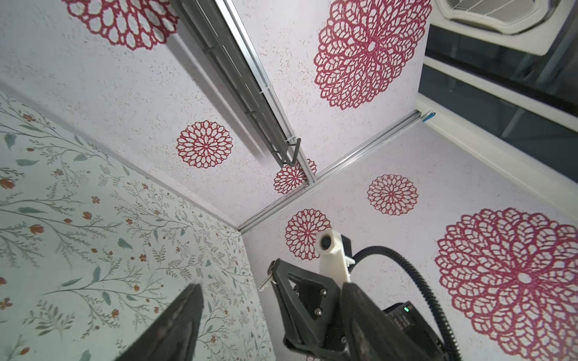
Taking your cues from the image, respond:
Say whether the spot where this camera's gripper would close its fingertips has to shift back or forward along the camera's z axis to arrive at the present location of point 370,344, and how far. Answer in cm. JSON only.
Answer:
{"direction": "back", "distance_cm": 2.3}

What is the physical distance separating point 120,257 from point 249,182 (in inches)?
19.48

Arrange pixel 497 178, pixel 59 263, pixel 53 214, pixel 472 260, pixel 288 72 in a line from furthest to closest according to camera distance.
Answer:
pixel 497 178
pixel 472 260
pixel 288 72
pixel 53 214
pixel 59 263

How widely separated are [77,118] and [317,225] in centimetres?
81.9

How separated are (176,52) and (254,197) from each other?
577 mm

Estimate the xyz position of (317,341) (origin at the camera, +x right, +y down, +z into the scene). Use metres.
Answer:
(0.044, 0.147, 0.194)

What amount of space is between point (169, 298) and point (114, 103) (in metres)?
0.438

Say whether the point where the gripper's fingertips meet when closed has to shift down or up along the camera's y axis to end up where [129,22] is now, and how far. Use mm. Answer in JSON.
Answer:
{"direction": "up", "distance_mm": 340}

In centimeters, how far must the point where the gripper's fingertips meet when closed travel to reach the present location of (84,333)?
35.7

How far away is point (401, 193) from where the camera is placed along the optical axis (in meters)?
0.775

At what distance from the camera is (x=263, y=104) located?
549mm

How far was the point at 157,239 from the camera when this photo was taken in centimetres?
48.9

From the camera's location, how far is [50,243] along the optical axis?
302 mm

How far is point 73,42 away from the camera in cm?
38.6

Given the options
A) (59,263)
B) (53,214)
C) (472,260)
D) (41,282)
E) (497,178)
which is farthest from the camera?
(497,178)

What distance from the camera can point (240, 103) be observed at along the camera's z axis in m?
0.479

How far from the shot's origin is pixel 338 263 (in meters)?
0.272

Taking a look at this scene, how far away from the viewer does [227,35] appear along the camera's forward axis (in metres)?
0.421

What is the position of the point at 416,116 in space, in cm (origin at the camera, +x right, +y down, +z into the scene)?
(63.3, -25.5, 87.8)

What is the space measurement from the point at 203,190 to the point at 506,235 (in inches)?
38.90

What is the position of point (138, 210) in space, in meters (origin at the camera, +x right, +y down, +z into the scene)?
(-0.319, 0.071, 0.484)

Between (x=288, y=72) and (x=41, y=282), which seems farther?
(x=288, y=72)

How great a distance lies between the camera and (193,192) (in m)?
0.749

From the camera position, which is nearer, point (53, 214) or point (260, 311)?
point (53, 214)

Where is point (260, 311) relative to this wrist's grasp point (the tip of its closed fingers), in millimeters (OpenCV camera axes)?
(-41, 397, 632)

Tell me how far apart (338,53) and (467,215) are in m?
0.648
